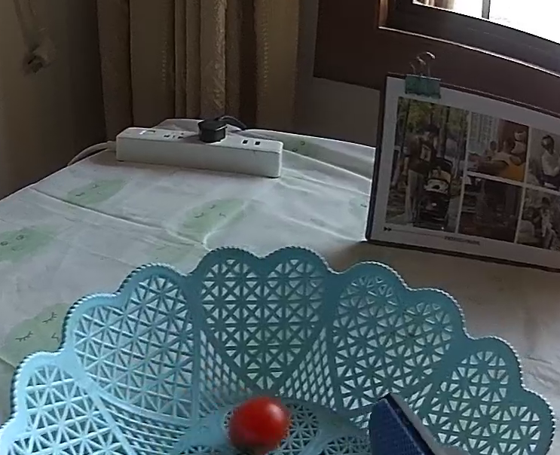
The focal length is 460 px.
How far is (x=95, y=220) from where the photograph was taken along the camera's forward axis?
375mm

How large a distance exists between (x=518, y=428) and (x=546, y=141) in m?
0.308

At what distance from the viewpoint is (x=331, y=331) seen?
0.806 ft

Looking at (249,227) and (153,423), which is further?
(249,227)

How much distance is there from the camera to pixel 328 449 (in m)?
0.201

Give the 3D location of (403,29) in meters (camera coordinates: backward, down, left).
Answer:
(-0.851, -0.393, -0.262)

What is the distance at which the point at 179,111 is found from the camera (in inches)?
31.98

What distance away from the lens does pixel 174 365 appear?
8.54 inches

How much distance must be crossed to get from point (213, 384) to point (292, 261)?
0.078 metres

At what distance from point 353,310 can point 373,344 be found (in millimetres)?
21

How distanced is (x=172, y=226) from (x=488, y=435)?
0.940ft

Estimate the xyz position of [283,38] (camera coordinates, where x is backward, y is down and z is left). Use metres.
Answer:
(-0.766, -0.329, -0.018)

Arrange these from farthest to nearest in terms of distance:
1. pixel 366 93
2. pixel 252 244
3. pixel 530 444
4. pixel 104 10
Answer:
pixel 366 93
pixel 104 10
pixel 252 244
pixel 530 444

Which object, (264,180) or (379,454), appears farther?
(264,180)

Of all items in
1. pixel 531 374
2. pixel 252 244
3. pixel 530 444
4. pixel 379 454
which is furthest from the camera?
pixel 252 244

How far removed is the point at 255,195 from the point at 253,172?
0.057 metres

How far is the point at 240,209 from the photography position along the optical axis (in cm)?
42.0

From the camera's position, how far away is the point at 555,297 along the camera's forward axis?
36.0 centimetres

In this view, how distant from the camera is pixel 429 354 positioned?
0.737 feet

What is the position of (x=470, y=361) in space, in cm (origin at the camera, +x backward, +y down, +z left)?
(-20.8, 6.2, -9.6)

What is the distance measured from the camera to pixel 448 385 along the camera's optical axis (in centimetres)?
21.0

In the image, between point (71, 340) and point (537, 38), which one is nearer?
point (71, 340)

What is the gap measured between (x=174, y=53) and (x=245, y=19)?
0.139 metres
